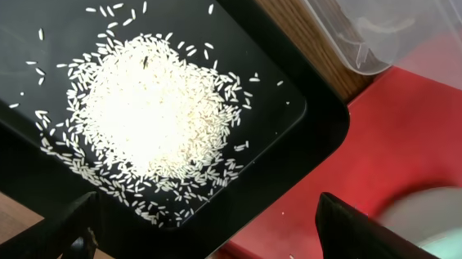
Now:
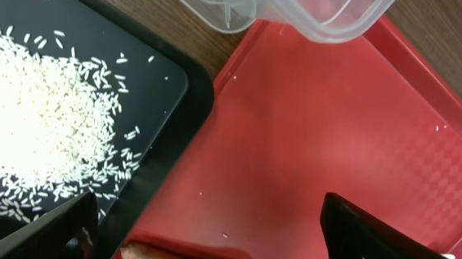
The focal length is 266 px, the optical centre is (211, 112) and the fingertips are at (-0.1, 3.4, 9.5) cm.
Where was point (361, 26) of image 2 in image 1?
out of view
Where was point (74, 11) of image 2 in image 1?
[227, 28]
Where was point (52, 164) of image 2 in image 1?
[167, 160]
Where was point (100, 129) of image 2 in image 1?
[216, 137]
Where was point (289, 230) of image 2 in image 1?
out of view
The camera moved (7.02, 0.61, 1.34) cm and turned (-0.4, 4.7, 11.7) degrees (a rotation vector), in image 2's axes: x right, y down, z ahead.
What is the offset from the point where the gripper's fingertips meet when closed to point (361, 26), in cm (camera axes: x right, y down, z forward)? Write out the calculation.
Match in image 1: out of view, so can't triangulate
Depth ≈ 9.4 cm
Right of the camera = (x − centre x) × depth ÷ focal length = (361 − 211) × 9.4 ÷ 266 = 5.3 cm
Down from the camera = (y − centre y) × depth ÷ focal length = (26 − 112) × 9.4 ÷ 266 = -3.0 cm
Offset = (right, down, depth) − fingertips = (5.3, -3.0, 9.4) − (-0.1, 3.4, 9.5) = (5.4, -6.4, -0.1) cm
Between the fingers? no
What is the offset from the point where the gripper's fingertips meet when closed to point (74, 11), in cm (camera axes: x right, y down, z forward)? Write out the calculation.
Match in image 1: (227, 28)
Lens distortion: small
With the camera's turn undone = (227, 28) rotated by (0.4, -4.7, -11.7) degrees = (188, 27)
Disparity in x = 188 − 74 = 114 px
Pixels from centre = 188 − 211 = -23 px
Depth = (focal length × move right − pixels from centre × move ahead) ÷ disparity = (266 × 7.02 − (-23) × 1.34) ÷ 114 = (1867.32 − (-30.82)) ÷ 114 = 1898.14 ÷ 114 = 16.7 cm
Right of the camera ≈ -8.7 cm
Down from the camera ≈ -6.5 cm
Offset = (right, down, depth) − fingertips = (-8.7, -6.5, 16.7) − (-0.1, 3.4, 9.5) = (-8.6, -9.9, 7.2) cm
Between the fingers? no
